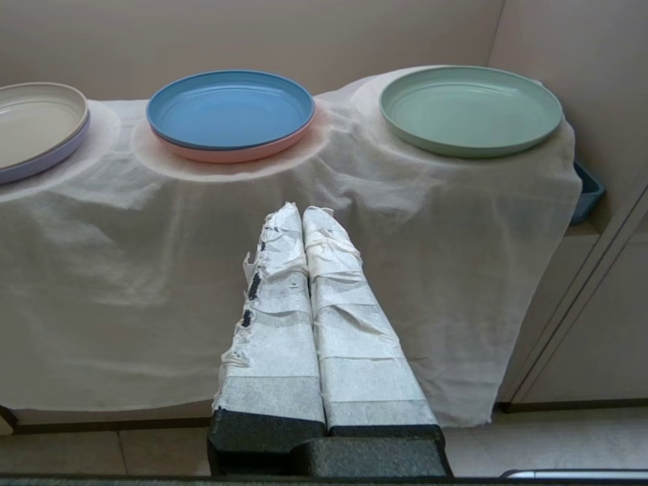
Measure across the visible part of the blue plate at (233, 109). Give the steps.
Real span ≈ 19.4 cm
Endpoints: (147, 114), (314, 105)
Span in the image = √((314 − 147)² + (114 − 105)²) = 167 px
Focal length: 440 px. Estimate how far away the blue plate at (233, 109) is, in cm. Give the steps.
Distance = focal length × real span / span in the image = 440 × 19.4 / 167 = 51.1 cm
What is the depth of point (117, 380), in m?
0.469
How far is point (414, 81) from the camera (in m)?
0.569
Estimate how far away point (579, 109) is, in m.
0.488
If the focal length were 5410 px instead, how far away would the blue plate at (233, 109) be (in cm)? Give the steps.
Distance = focal length × real span / span in the image = 5410 × 19.4 / 167 = 628.5 cm
